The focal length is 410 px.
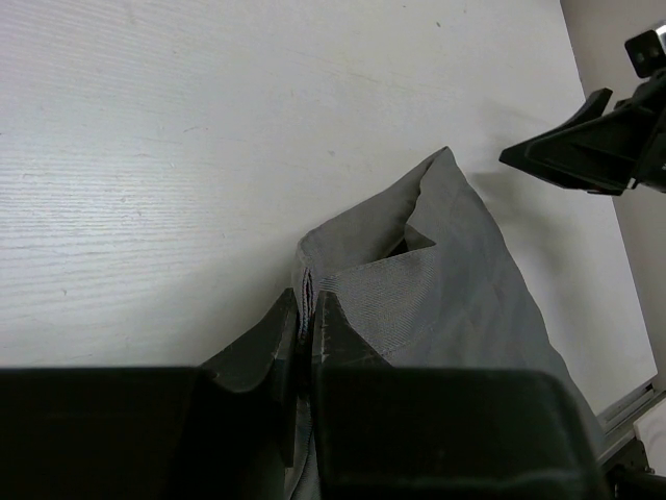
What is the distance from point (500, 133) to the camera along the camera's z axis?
49.0 centimetres

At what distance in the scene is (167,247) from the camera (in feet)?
0.783

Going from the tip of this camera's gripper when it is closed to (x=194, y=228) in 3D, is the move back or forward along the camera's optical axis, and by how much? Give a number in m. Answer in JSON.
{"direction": "forward", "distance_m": 0.101}

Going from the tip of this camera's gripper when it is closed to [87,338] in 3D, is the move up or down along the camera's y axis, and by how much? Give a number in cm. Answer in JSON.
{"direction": "down", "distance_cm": 2.6}

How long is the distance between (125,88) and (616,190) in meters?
0.395

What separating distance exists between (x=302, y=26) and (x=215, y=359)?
12.84 inches

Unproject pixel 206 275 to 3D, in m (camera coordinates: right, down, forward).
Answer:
(-0.072, 0.013, 0.249)

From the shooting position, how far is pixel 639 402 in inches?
22.95

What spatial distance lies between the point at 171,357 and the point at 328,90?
24.0 cm

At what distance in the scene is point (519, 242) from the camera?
46.8 cm

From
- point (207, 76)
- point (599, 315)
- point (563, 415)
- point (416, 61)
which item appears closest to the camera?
point (563, 415)

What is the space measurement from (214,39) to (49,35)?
0.101m

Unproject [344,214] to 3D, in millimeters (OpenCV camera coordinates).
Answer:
(15, -31, 319)

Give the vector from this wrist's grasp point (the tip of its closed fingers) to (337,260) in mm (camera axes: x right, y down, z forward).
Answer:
(14, -12, 145)

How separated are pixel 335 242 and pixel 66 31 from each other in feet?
0.677

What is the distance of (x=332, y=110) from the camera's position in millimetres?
336

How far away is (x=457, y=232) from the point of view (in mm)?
381

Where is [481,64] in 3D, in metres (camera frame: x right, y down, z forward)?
(0.191, -0.232, 0.496)

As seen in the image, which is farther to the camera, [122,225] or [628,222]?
[628,222]

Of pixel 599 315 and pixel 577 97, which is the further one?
pixel 577 97

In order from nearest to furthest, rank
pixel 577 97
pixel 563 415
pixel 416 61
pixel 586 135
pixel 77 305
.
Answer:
1. pixel 563 415
2. pixel 77 305
3. pixel 586 135
4. pixel 416 61
5. pixel 577 97

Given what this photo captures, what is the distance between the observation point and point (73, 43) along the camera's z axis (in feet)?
0.750

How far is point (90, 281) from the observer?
0.212 m

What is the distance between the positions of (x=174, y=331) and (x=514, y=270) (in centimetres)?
36.3

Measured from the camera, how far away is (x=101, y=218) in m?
0.221

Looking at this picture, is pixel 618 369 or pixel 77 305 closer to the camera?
pixel 77 305

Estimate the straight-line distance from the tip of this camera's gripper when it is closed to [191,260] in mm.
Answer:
123
